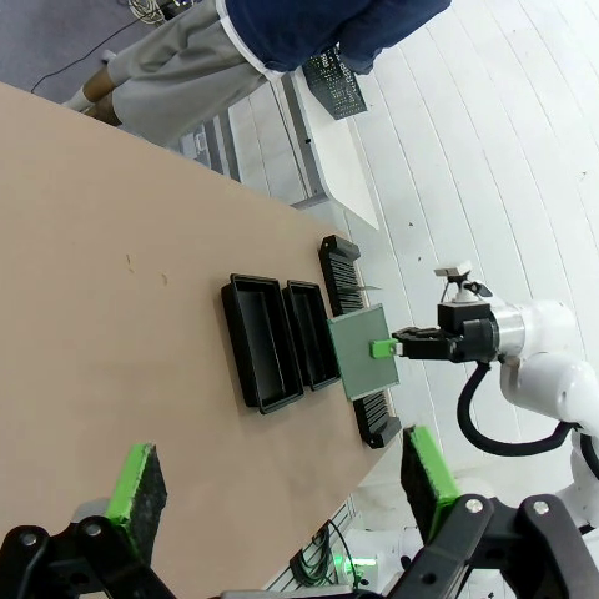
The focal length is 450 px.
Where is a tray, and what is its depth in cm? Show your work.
Pixel: (272, 331)
Edges: (247, 276), (276, 408)
Apparent size = √((276 − 247)² + (408 − 276)²) = 135 px
Actual size ≈ 18.8 cm
Distance from the camera = focal length × actual size / apparent size = 450 × 18.8 / 135 = 62.7 cm
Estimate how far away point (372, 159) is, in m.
2.190
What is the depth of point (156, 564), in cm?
36.7
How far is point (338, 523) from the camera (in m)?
1.035
